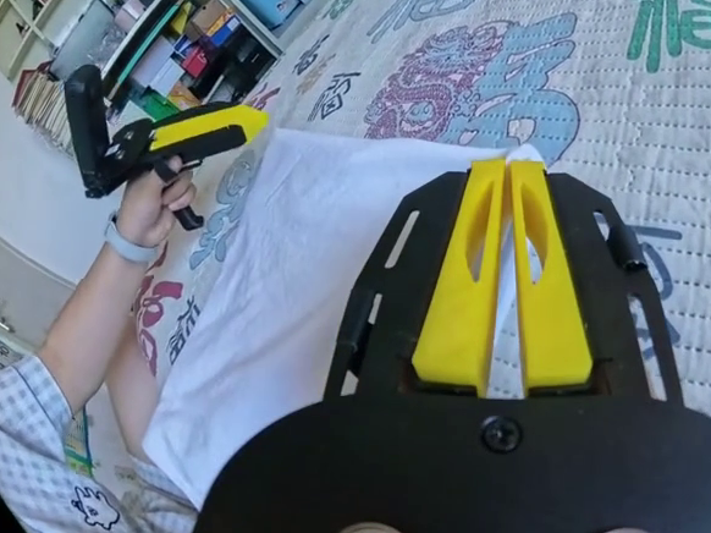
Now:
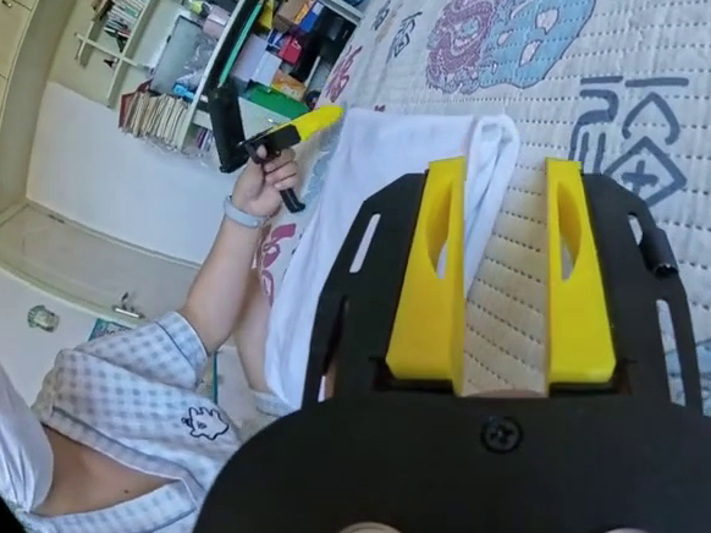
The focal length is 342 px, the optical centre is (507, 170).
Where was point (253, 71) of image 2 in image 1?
[153, 77]
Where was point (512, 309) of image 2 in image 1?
hidden
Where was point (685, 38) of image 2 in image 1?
[678, 187]
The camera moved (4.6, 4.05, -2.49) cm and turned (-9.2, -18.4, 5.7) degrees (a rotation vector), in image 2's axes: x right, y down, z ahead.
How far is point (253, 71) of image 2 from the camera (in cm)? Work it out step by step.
Match in image 1: (153, 77)
Lens distortion: too large to triangulate
Depth: about 194.3 cm
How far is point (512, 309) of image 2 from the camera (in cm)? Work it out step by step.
Match in image 1: hidden, so can't triangulate
Depth: about 17.5 cm
